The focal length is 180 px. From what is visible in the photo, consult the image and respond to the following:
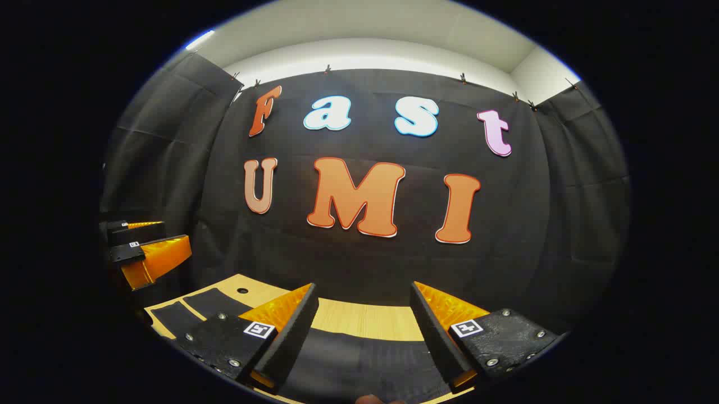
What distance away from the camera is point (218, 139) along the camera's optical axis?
679 millimetres

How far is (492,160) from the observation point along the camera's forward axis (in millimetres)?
630

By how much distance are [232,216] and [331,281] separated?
1.982 ft

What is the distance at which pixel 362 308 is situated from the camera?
0.649 m

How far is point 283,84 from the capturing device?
0.769 meters

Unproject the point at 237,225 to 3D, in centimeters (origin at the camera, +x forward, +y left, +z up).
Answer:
(74.9, 61.7, -10.7)

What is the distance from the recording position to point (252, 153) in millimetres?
777

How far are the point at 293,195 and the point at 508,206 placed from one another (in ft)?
3.197

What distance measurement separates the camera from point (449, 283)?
651mm

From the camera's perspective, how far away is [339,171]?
704mm

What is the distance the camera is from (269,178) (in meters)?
0.763

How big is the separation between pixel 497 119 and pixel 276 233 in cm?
126.8

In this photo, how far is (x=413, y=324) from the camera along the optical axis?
0.525 metres

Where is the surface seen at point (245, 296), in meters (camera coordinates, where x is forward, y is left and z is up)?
(0.550, 0.485, -0.430)

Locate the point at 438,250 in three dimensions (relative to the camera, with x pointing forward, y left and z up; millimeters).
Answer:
(660, -316, -202)

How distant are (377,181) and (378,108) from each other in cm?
39.1

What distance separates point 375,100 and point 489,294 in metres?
1.197

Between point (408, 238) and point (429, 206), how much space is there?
165mm
